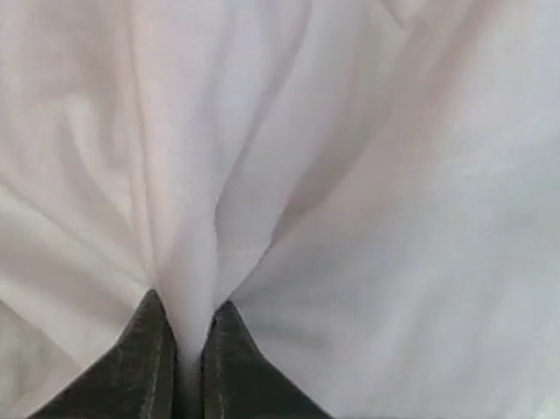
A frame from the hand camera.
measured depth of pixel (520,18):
141 millimetres
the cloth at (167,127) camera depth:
137 millimetres
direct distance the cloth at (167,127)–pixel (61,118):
33 millimetres
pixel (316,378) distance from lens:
151 millimetres
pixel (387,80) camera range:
152 millimetres
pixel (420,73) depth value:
148 millimetres
